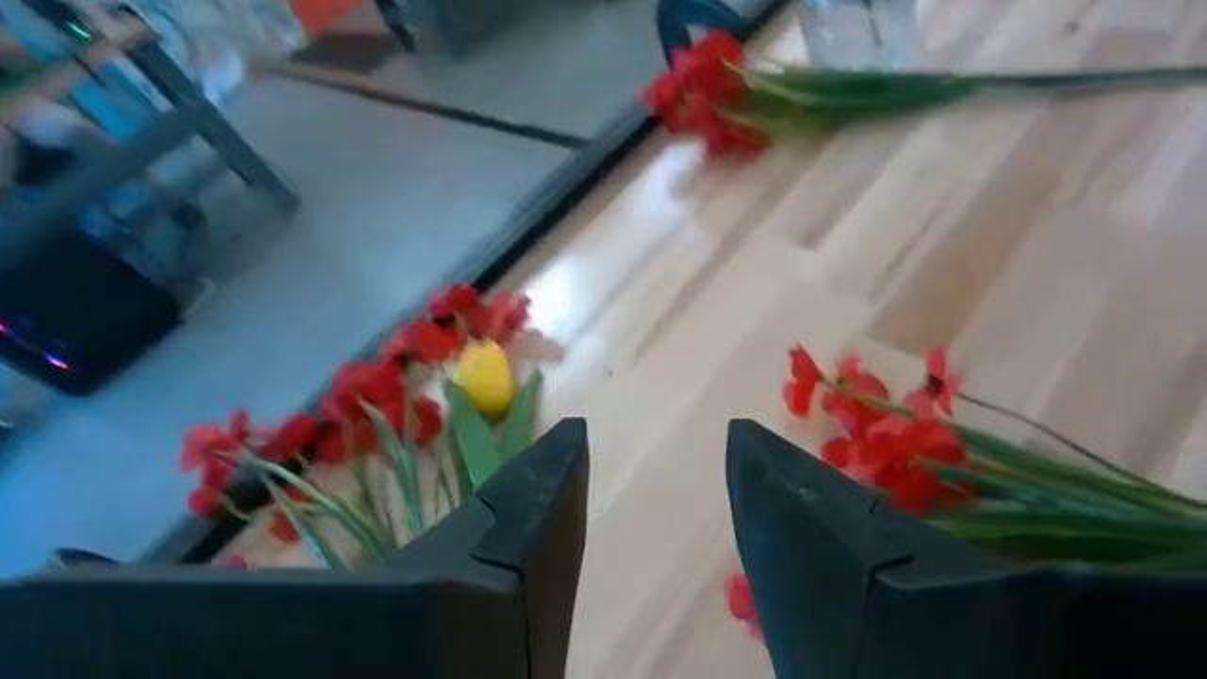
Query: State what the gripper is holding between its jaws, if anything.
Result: Nothing; the jaws are empty
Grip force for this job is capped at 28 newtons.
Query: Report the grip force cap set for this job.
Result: 28 newtons
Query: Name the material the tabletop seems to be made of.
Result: Wood
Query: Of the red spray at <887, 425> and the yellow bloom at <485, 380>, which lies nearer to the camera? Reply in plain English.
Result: The red spray is nearer.
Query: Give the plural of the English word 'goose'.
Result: Geese
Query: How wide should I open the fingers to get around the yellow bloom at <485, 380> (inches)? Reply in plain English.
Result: That'd be about 1.7 inches.
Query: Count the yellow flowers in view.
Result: There is one yellow flower.
